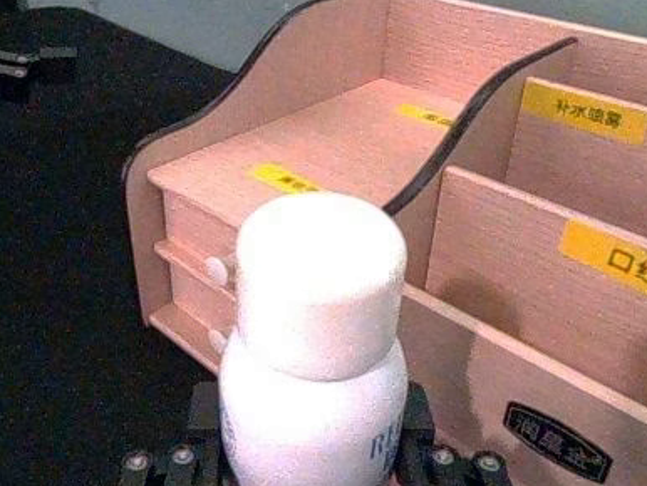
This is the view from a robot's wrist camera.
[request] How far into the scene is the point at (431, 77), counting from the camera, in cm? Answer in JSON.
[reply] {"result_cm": 37}
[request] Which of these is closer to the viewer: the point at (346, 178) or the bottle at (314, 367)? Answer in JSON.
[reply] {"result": "bottle at (314, 367)"}
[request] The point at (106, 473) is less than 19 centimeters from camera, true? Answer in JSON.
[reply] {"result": false}
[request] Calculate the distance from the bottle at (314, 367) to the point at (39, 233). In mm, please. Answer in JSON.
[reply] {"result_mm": 316}
